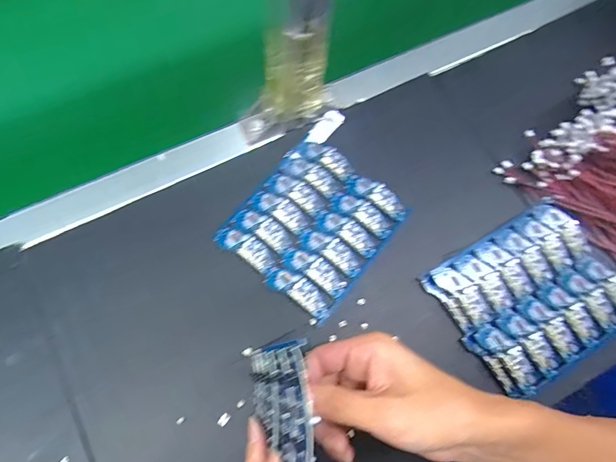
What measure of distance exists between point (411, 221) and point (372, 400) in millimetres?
314

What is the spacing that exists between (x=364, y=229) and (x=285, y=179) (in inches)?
3.84

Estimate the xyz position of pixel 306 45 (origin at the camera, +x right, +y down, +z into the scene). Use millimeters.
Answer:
(-2, -152, 320)

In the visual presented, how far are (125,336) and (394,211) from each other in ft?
0.973

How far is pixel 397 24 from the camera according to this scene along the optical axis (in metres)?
1.238

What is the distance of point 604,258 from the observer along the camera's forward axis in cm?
39.5

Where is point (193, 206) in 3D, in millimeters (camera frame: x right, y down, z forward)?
(-126, -27, 413)

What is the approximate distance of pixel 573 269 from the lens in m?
0.383

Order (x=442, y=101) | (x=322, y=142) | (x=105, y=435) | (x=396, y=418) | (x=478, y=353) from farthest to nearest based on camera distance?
(x=442, y=101), (x=322, y=142), (x=478, y=353), (x=105, y=435), (x=396, y=418)

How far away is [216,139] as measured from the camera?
421mm

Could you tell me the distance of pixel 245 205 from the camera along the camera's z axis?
0.388 m

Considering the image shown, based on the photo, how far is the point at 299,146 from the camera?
16.23 inches

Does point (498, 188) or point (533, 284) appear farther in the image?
point (498, 188)

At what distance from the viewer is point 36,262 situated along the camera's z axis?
14.23 inches

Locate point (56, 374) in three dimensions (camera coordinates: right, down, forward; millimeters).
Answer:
(-228, 129, 327)

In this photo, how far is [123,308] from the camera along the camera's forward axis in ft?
1.202

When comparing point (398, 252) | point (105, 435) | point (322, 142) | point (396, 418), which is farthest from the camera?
point (398, 252)

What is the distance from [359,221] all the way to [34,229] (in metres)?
0.332

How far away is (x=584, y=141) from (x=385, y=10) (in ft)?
3.300

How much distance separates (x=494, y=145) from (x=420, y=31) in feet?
3.002

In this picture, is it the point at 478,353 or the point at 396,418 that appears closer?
the point at 396,418

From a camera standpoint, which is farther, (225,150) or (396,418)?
(225,150)

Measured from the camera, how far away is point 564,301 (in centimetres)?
37.1
